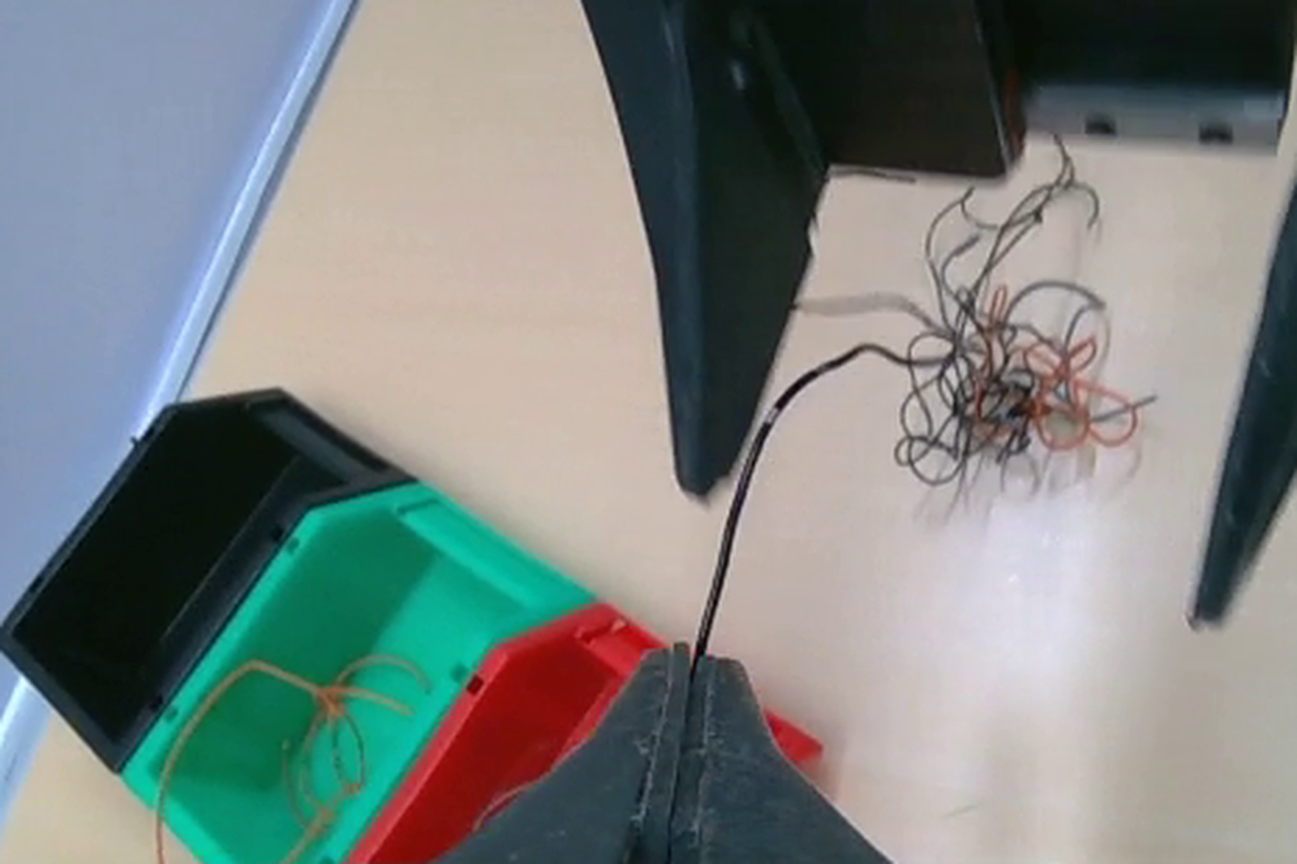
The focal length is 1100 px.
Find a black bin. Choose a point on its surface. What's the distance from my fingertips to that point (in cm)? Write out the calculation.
Where the fingertips would meet: pixel (694, 671), depth ≈ 14.9 cm
Black bin: pixel (180, 535), depth ≈ 56.2 cm
Forward = object depth - fingertip depth = 56.2 - 14.9 = 41.3 cm
Right of the fingertips ≈ -28.2 cm
Down from the fingertips ≈ -2.5 cm
Distance = √(forward² + right² + down²) = √(41.3² + (-28.2)² + (-2.5)²) = 50.1 cm
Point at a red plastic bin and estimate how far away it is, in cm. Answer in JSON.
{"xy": [546, 683], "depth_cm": 45.1}
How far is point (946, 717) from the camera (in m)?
0.442
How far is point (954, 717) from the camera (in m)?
0.441
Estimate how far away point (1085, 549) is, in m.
0.449
